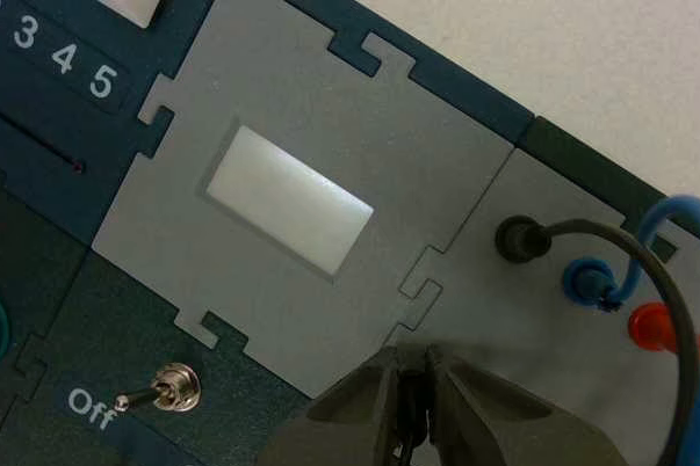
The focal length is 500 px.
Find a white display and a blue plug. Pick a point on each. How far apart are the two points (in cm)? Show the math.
White display: pixel (291, 201), depth ≈ 15.2 cm
Blue plug: pixel (587, 282), depth ≈ 14.0 cm
Gap across the image ≈ 9.0 cm
Depth gap = 15.2 − 14.0 = 1.2 cm
Straight-line distance = √(gap across the image² + depth gap²) = √(9.0² + 1.2²) = 9.1 cm
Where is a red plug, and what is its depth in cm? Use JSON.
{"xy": [654, 328], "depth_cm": 13.8}
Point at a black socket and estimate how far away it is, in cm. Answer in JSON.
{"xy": [520, 240], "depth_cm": 13.9}
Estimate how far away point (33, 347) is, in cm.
17.2
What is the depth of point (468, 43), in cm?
21.9
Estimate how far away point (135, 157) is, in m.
0.16
